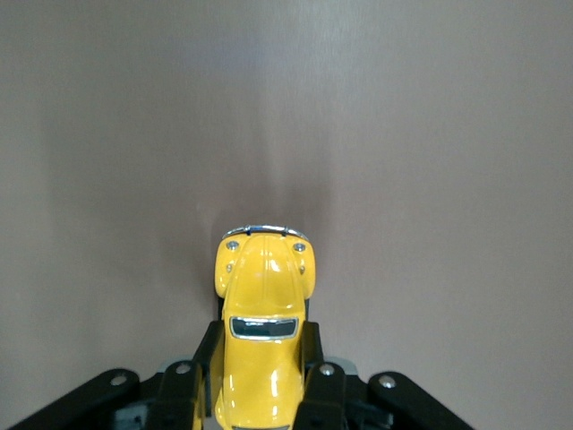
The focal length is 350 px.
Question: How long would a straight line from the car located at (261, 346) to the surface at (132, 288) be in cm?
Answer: 7.7 cm.

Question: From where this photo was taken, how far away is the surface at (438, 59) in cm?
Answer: 17.2 cm.

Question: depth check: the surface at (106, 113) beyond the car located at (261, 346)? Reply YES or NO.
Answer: YES.

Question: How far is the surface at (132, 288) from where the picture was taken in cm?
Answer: 17.4 cm.

